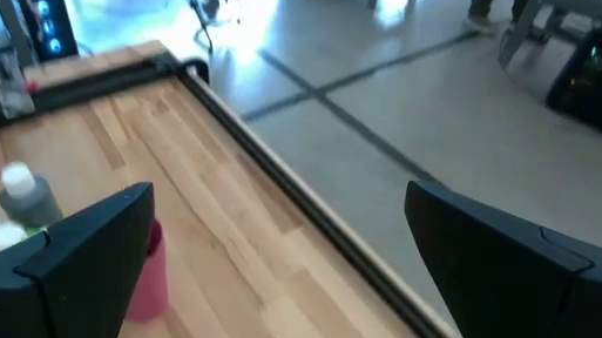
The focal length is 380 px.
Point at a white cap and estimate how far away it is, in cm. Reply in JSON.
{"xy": [17, 177], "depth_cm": 38.6}
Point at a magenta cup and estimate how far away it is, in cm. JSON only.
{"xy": [147, 306], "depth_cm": 41.4}
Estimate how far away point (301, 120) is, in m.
2.101
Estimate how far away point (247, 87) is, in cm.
231.8
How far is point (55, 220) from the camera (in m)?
0.438
